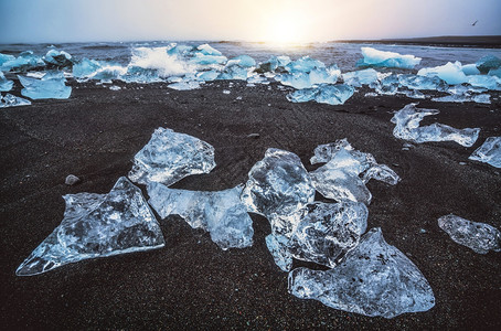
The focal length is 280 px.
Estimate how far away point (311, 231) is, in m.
1.032
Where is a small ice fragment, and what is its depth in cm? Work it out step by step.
Location: (368, 281)
Opposite edges: (289, 279), (428, 284)
Span in the image = √((428 - 289)² + (284 - 279)²) = 139 px
Actual span ≈ 46.3 cm
Distance = focal length × actual span / span in the image = 280 × 46.3 / 139 = 93.3 cm
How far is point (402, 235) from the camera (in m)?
1.142
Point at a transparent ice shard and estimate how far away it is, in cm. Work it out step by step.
Location: (97, 230)
Opposite edges: (16, 271), (149, 207)
Span in the image = √((149 - 16)² + (271 - 207)²) = 148 px
Actual span ≈ 56.0 cm
Distance = focal length × actual span / span in the image = 280 × 56.0 / 148 = 105.9 cm
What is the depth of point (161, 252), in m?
1.057
